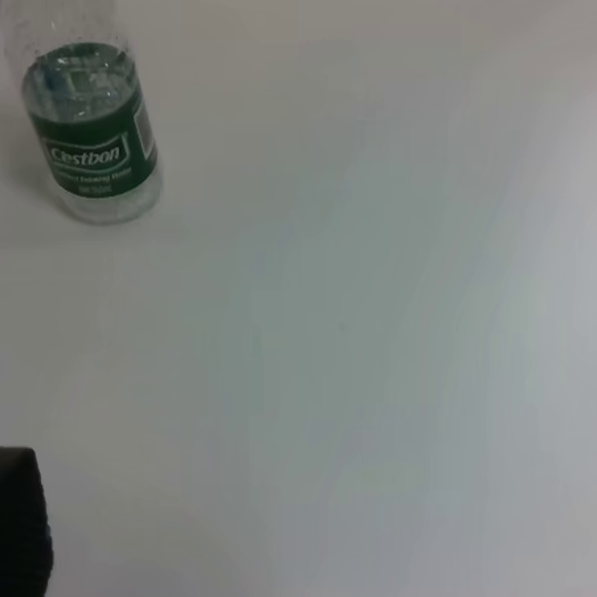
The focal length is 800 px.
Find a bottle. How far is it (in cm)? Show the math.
Pixel: (73, 66)
Opposite edges: (30, 118), (140, 83)
Size in the image = √((140 − 30)² + (118 − 83)²) = 115 px
True size ≈ 5.4 cm
Distance from the camera = focal length × true size / size in the image = 800 × 5.4 / 115 = 37.6 cm
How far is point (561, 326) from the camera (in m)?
0.431
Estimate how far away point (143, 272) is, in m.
0.421
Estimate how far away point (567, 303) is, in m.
0.441
